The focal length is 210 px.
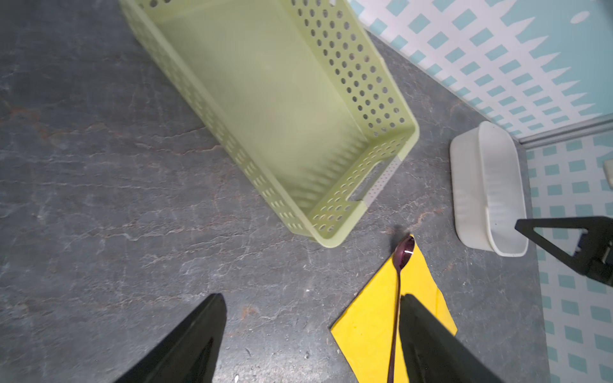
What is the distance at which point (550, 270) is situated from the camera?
23.90 inches

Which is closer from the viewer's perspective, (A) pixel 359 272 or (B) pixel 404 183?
(A) pixel 359 272

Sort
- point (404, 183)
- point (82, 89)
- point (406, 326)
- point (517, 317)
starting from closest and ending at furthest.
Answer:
point (406, 326) → point (82, 89) → point (404, 183) → point (517, 317)

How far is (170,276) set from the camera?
20.6cm

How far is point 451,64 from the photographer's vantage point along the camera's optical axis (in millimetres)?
492

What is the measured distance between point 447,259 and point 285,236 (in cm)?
33.6

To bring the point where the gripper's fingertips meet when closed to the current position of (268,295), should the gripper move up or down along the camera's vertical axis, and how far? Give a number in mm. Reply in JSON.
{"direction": "down", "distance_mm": 68}

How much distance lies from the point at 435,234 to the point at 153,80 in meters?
0.479

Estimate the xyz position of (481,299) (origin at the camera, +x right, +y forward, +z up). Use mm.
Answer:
(355, 444, -223)

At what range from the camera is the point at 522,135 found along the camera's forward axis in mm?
697

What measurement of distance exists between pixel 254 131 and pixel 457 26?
0.445 metres

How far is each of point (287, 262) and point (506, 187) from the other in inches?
20.43

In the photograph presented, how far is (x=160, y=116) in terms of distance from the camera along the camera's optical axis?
22.2 cm

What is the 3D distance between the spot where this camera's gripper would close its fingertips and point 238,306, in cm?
17.2

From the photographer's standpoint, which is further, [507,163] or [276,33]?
[507,163]

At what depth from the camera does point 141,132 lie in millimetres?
212

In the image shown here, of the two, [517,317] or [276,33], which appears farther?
[517,317]

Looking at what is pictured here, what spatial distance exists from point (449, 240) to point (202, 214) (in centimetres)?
44.0

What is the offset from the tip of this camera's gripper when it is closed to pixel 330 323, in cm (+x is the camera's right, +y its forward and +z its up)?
(2.6, 18.3, -11.7)

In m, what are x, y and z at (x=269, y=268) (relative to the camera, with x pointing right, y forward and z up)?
(-0.049, 0.251, -0.091)

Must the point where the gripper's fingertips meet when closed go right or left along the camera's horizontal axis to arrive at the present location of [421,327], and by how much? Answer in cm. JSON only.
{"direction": "right", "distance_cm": 4.0}

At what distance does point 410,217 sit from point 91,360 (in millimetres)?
415

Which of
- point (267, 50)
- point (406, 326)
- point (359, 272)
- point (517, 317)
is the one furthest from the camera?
point (517, 317)

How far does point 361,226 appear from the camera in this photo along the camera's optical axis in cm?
32.5

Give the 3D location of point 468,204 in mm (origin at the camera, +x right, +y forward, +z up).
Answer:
(300, 408, -34)

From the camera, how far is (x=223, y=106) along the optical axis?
25.0 centimetres

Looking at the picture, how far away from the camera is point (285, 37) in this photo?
303 millimetres
